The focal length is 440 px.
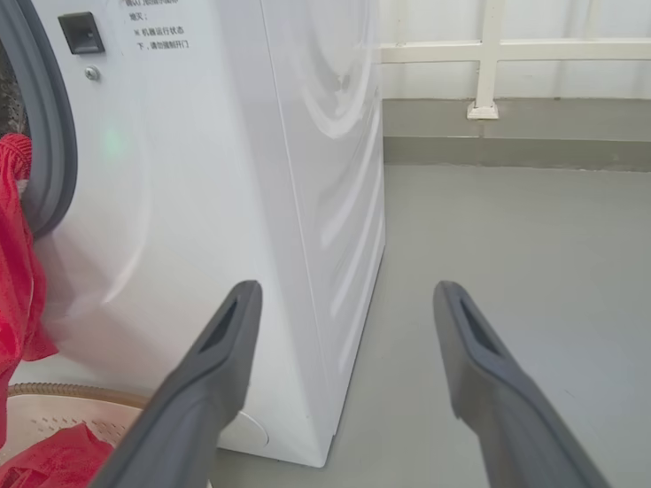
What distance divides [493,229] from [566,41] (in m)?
0.444

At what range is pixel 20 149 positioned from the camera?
33.1cm

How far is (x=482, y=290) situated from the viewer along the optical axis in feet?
2.196

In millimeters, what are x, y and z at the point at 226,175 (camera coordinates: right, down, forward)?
(-57, -38, 245)

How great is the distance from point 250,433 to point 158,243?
23.1 centimetres

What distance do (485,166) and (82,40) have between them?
907mm

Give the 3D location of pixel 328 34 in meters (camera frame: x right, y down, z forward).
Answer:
(0.002, -0.169, 0.340)

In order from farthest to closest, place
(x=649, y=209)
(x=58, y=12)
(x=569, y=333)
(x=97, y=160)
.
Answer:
(x=649, y=209) > (x=569, y=333) > (x=97, y=160) > (x=58, y=12)

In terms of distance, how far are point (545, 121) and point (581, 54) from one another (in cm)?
15.2

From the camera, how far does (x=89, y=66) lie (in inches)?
9.55

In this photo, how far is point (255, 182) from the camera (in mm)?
248

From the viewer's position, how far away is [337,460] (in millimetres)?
474

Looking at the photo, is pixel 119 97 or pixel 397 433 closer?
pixel 119 97

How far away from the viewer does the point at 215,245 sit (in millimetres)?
281

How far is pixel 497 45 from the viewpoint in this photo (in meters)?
0.869

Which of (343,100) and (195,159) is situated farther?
(343,100)

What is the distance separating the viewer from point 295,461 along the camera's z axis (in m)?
0.443

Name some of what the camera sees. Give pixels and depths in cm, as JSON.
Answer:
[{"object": "white railing", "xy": [493, 46], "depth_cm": 87.0}]
